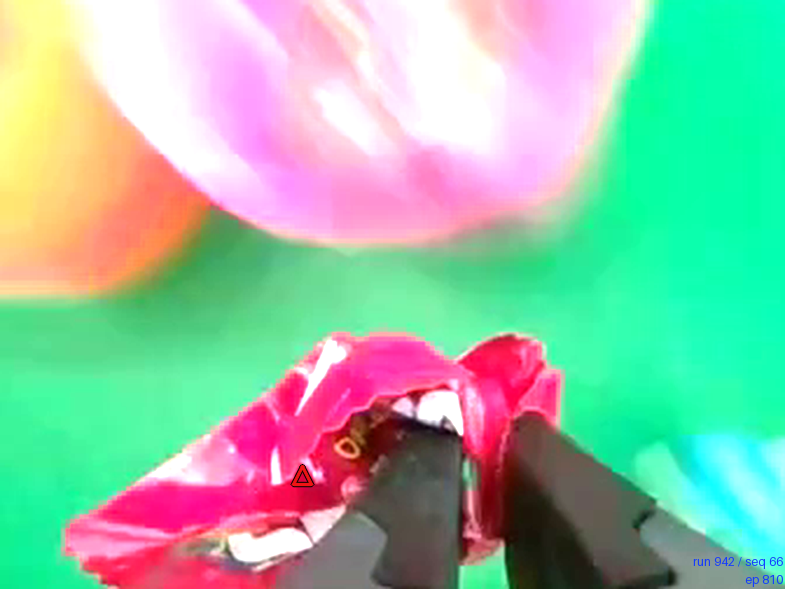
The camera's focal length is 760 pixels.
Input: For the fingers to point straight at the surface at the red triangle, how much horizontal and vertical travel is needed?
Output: Left: 2.6 cm / down: 0.1 cm
